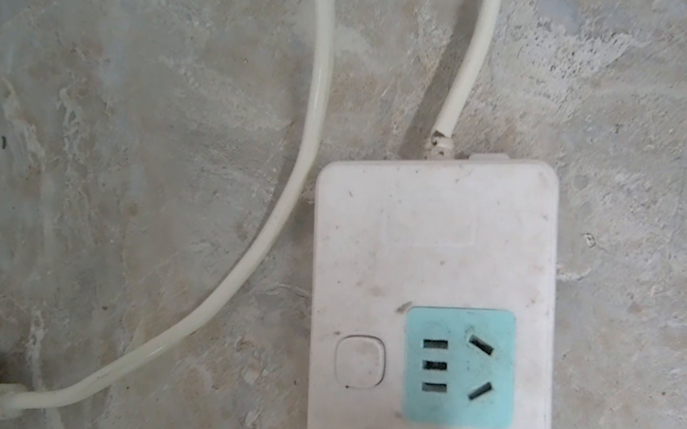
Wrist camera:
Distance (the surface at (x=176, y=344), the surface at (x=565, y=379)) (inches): 6.0
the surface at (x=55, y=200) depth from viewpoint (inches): 9.0
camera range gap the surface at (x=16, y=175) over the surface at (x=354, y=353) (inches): 3.4
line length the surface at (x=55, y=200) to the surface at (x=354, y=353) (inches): 6.0
